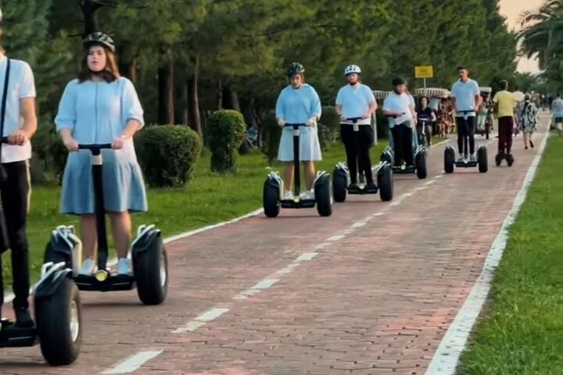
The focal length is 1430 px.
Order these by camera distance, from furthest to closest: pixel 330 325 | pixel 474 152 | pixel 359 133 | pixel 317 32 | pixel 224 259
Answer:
pixel 317 32 > pixel 474 152 > pixel 359 133 > pixel 224 259 > pixel 330 325

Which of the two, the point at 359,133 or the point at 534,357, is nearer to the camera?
the point at 534,357

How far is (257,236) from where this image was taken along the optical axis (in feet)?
53.5

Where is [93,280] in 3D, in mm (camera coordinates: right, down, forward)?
(-1353, 672, 10312)

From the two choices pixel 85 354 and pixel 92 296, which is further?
pixel 92 296

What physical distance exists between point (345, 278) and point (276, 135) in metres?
23.8

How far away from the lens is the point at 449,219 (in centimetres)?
1802

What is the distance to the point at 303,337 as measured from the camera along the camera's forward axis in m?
9.26

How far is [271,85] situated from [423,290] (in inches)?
1542

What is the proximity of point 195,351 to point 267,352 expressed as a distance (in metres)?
0.45

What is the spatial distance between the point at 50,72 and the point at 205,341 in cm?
1870

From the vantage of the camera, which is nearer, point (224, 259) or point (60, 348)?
point (60, 348)

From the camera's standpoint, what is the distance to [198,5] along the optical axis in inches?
1088

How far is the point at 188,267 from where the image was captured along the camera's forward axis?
13273mm

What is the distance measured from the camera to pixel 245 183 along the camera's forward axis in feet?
91.4

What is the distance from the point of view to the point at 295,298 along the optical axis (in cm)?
1110

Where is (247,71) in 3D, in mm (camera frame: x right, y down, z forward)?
(-851, -2906, 35875)

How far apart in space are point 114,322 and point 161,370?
1.87 m

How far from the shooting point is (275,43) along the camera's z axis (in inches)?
1433

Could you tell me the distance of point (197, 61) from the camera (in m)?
35.7

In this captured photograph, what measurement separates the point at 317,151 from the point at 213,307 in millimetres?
8361

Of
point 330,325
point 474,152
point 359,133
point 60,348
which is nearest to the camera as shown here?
point 60,348

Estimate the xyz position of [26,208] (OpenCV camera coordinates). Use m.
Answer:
(-1.47, 0.12, 8.27)
